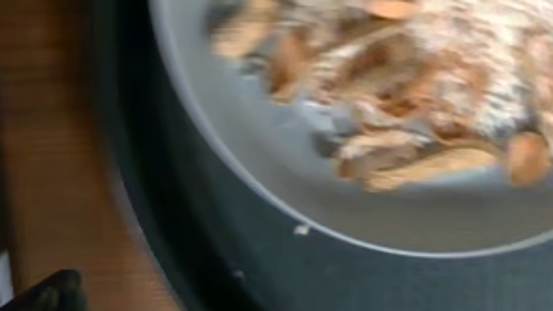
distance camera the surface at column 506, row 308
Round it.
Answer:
I'd say 24 centimetres.
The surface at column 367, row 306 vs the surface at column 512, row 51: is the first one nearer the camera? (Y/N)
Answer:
N
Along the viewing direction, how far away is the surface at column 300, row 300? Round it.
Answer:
Roughly 24 centimetres.
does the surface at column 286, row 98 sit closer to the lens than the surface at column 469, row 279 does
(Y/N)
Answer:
Y
